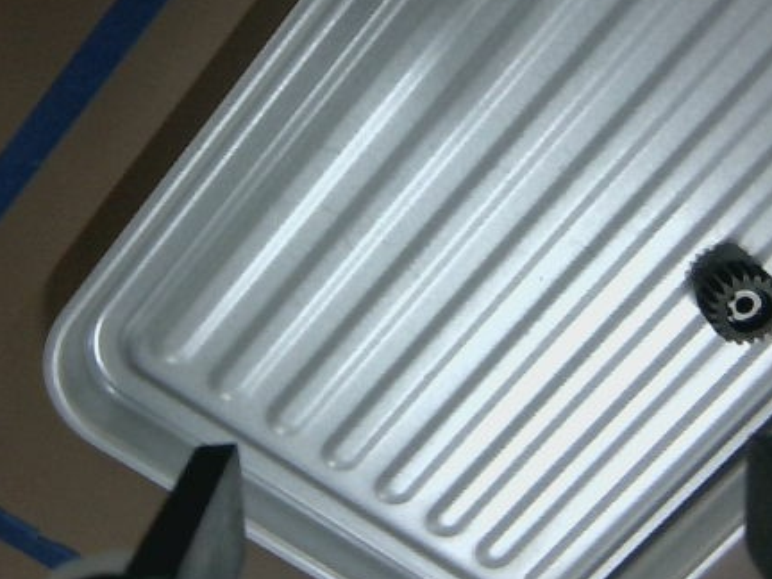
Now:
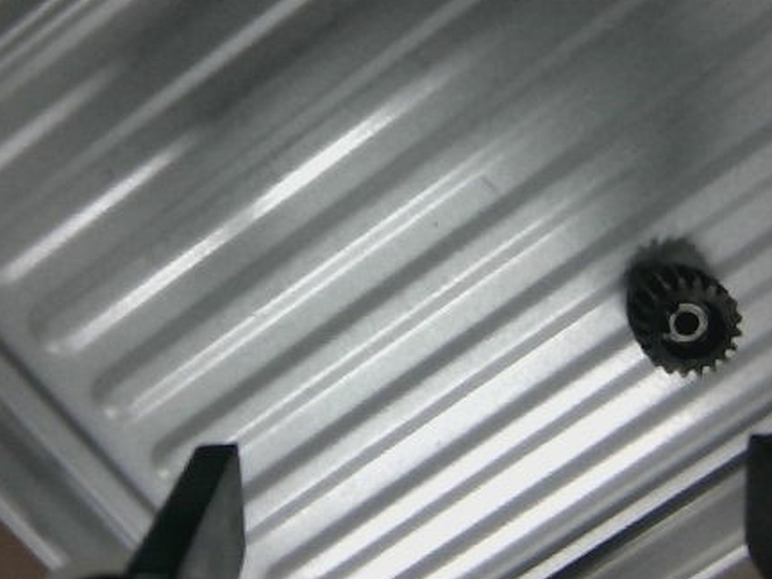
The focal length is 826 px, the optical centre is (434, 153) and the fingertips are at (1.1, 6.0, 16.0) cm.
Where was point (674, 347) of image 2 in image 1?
[739, 325]
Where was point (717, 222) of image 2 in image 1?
[751, 223]
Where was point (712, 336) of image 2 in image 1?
[765, 311]
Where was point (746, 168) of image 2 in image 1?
[762, 181]
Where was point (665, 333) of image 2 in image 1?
[730, 316]
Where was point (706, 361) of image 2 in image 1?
[765, 330]
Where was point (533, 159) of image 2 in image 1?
[603, 215]
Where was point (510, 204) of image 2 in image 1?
[593, 250]
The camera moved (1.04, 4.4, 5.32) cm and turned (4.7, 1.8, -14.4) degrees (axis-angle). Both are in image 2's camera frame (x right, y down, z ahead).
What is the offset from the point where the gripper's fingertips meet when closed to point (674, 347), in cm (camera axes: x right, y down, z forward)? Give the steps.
In image 1: (739, 325)
Lens distortion: small
Without the rotation = (739, 325) rotated by (-4.7, -1.8, 14.4) degrees = (656, 463)
Disparity in y = 463 - 347 = 116 px
Pixels from centre = 463 - 153 = 310 px
Depth = (focal length * move down - pixels from centre * move ahead) / disparity = (826 * 4.4 - 310 * 5.32) / 116 = (3634.4 - 1649.2) / 116 = 1985.2 / 116 = 17.1 cm
Right of the camera = (x - centre x) * depth / focal length = (674 - 434) * 17.1 / 826 = 5.0 cm
Down from the camera = (y - centre y) * depth / focal length = (347 - 153) * 17.1 / 826 = 4.0 cm
From the fingertips = (right, down, depth) - fingertips = (5.0, 4.0, 17.1) - (1.1, 6.0, 16.0) = (3.9, -2.0, 1.1) cm
Is that point where the fingertips would close? no
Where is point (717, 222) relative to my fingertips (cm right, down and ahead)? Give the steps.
In image 1: (751, 223)
Lens distortion: small
Without the rotation = (751, 223) rotated by (-4.7, -1.8, 14.4) degrees = (690, 364)
Disparity in y = 364 - 222 = 142 px
Pixels from centre = 364 - 153 = 211 px
Depth = (focal length * move down - pixels from centre * move ahead) / disparity = (826 * 4.4 - 211 * 5.32) / 142 = (3634.4 - 1122.52) / 142 = 2511.88 / 142 = 17.7 cm
Right of the camera = (x - centre x) * depth / focal length = (717 - 434) * 17.7 / 826 = 6.1 cm
Down from the camera = (y - centre y) * depth / focal length = (222 - 153) * 17.7 / 826 = 1.5 cm
From the fingertips = (right, down, depth) - fingertips = (6.1, 1.5, 17.7) - (1.1, 6.0, 16.0) = (5.0, -4.5, 1.7) cm
Is that point where the fingertips would close? no
